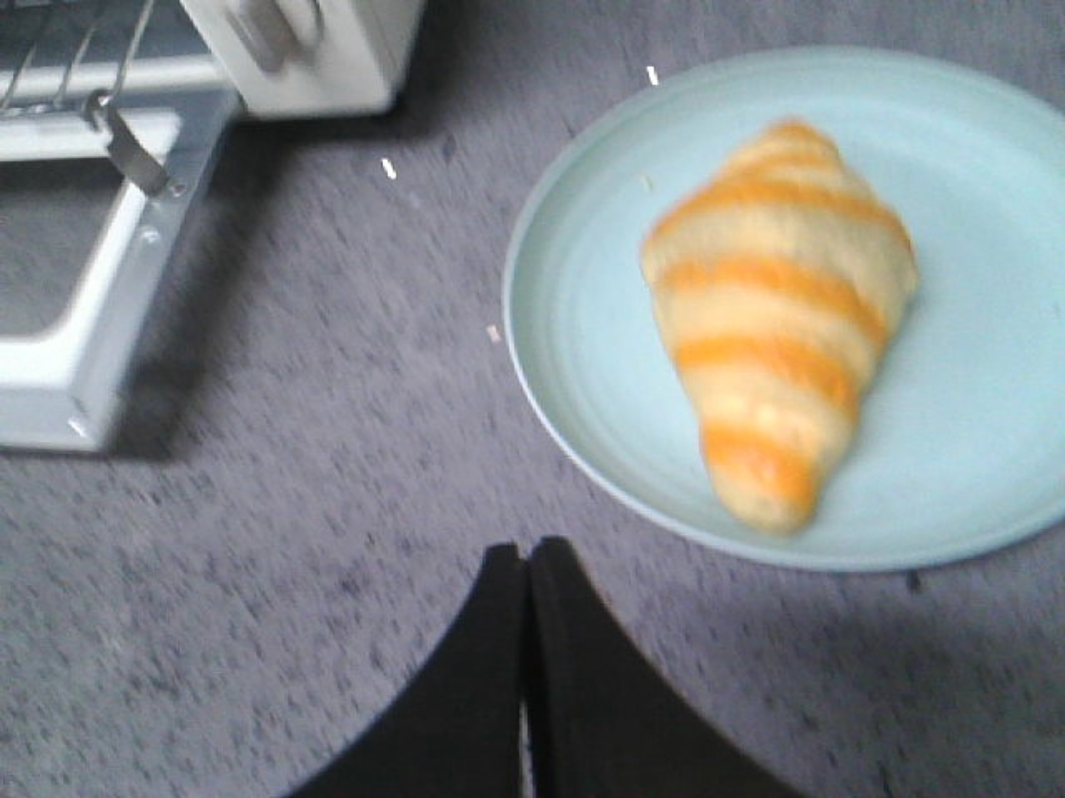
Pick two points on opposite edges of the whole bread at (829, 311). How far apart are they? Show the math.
Physical size ≈ 7.8 cm
Endpoints: (675, 366), (918, 281)
Size in the image = √((918 - 675)² + (366 - 281)²) = 257 px
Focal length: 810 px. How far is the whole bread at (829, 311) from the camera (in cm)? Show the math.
Distance from the camera = focal length × physical size / size in the image = 810 × 7.8 / 257 = 24.6 cm
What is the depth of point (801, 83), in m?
0.312
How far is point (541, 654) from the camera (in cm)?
8.5
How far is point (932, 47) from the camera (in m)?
0.334
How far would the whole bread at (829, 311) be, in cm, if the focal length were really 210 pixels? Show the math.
Distance from the camera = focal length × physical size / size in the image = 210 × 7.8 / 257 = 6.4 cm
